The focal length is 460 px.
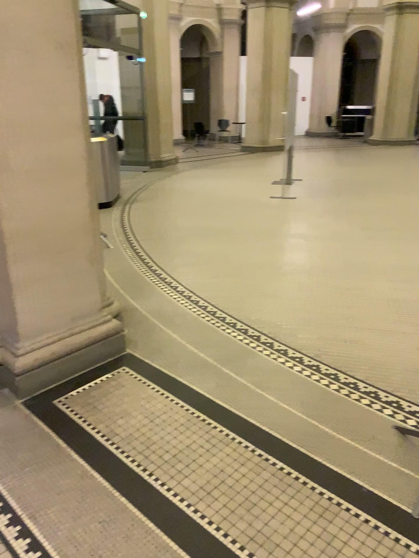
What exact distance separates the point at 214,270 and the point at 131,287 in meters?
0.83

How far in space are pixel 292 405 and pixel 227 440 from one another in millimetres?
449

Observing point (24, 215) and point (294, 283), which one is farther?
point (294, 283)

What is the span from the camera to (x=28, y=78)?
2.24 m

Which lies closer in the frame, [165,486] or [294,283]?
[165,486]

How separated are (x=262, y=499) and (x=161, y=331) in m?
1.58

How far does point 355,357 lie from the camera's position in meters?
2.92

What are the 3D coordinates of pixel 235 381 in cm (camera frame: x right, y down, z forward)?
(16, 63, 269)

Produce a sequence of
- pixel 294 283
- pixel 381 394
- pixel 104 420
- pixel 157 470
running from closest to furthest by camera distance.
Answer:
pixel 157 470 → pixel 104 420 → pixel 381 394 → pixel 294 283

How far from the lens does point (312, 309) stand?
3584 mm

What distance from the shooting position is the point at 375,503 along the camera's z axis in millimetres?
1856

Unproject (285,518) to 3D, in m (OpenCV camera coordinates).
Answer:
(0.30, 0.95, 1.80)

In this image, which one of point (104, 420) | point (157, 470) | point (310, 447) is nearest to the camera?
point (157, 470)

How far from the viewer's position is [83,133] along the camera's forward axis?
8.25 feet

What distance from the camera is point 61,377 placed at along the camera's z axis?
268 centimetres

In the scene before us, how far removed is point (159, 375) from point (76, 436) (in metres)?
0.64

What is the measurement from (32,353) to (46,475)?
2.46 feet

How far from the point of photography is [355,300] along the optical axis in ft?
12.2

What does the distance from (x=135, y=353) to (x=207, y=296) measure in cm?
102

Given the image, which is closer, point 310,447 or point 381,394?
point 310,447

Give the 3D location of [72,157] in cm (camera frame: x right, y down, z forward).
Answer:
(-74, -63, 251)

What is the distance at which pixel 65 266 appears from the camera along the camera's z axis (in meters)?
2.64

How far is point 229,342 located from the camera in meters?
3.13
